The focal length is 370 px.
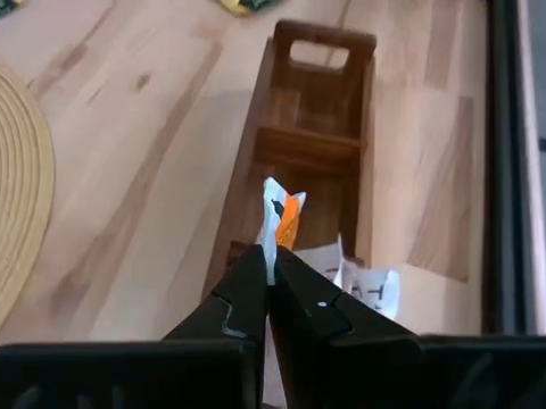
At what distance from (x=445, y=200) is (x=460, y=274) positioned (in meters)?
0.055

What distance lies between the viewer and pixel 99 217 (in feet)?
0.752

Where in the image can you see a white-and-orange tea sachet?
(275,218)

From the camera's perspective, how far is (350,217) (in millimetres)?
243

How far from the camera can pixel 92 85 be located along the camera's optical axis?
27.8 cm

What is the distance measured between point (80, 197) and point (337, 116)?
197 mm

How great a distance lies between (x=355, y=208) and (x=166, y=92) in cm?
17.1

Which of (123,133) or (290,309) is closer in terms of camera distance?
(290,309)

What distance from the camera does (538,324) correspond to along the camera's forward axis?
0.223m

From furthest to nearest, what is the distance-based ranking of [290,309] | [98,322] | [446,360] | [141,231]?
[141,231] > [98,322] > [290,309] > [446,360]

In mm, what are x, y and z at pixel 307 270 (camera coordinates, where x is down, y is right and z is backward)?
(15, 8, -86)

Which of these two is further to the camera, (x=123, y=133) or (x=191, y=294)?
(x=123, y=133)

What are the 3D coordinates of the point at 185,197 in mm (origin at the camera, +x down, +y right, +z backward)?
(-5, -59, -245)

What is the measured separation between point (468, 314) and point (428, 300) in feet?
0.082

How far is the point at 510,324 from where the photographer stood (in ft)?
0.718

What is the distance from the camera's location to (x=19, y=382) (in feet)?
0.107

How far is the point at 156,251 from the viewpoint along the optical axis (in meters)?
0.225

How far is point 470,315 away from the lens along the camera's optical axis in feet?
0.778
